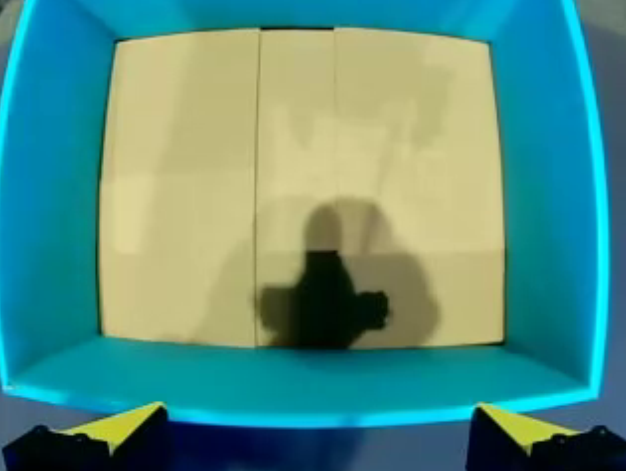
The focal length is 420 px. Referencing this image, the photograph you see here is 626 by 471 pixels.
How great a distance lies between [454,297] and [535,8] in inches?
9.46

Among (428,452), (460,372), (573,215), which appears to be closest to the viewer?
(573,215)

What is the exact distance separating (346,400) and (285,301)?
13.0 centimetres

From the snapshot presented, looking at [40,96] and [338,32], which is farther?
[338,32]

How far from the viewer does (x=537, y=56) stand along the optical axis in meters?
0.255

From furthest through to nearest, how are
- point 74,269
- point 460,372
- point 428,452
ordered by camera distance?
point 428,452 > point 74,269 > point 460,372

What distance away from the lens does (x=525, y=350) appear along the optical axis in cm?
28.9

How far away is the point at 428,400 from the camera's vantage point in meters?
0.213

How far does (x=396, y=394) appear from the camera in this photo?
226 mm

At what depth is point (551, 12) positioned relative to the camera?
224 millimetres

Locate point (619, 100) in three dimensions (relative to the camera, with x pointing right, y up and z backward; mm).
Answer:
(324, 148, -344)

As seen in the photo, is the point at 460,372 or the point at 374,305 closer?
the point at 460,372

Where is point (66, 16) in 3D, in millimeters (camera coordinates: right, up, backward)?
(-195, 174, -257)

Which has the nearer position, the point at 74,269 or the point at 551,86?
the point at 551,86

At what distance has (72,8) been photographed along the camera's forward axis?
0.263 metres

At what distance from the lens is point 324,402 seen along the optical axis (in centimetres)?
21.7

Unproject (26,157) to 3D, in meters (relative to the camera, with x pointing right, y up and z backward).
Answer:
(-0.197, 0.055, -0.237)

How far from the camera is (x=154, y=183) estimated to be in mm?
342

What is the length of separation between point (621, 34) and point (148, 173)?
530mm

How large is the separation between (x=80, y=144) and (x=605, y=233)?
0.386 meters

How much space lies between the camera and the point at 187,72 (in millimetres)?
345

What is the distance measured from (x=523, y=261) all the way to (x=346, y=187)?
0.508 ft

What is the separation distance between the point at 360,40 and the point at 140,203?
240 millimetres
